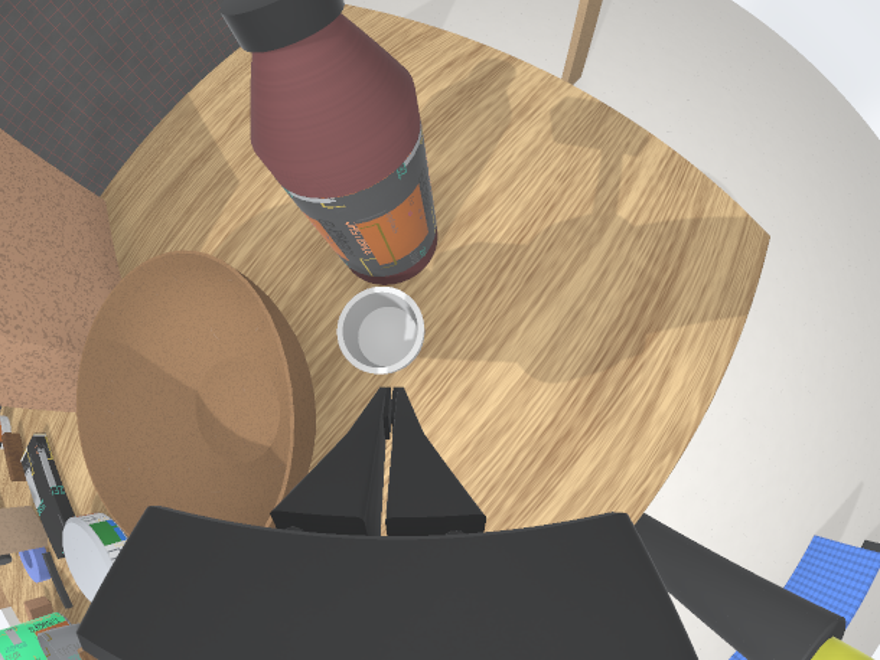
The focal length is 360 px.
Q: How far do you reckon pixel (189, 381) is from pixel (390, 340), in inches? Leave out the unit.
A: 5.3
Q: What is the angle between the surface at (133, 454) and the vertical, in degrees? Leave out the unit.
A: 25
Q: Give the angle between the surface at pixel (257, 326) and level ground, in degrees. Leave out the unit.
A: 43
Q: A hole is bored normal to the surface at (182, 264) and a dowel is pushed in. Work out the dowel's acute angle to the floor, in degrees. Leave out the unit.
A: 4
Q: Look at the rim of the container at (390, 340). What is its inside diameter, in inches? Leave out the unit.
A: 1.5
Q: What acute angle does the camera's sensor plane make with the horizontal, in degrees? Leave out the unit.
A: 11
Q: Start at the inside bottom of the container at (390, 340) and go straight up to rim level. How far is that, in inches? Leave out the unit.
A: 0.8
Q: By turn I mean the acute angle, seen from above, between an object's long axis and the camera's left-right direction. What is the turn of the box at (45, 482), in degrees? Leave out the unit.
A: 50
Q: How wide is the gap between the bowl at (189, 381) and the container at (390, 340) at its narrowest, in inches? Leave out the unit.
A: 0.7
